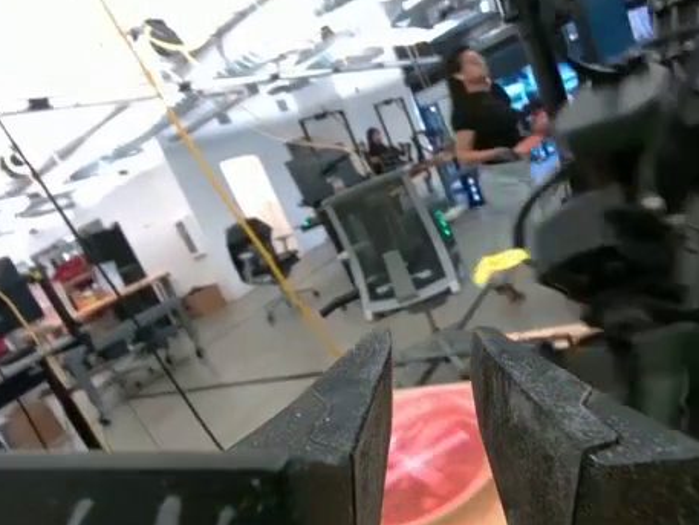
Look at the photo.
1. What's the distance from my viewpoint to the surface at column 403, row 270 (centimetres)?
About 254.4 centimetres from the camera.
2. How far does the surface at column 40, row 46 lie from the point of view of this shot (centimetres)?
Maybe 368.5 centimetres.
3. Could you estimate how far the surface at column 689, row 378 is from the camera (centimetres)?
It's roughly 21.5 centimetres from the lens.
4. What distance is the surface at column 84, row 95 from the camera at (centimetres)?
Depth: 403.4 centimetres.
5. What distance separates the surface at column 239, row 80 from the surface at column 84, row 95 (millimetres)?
Estimated: 1588 millimetres.
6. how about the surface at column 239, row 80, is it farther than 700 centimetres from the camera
no
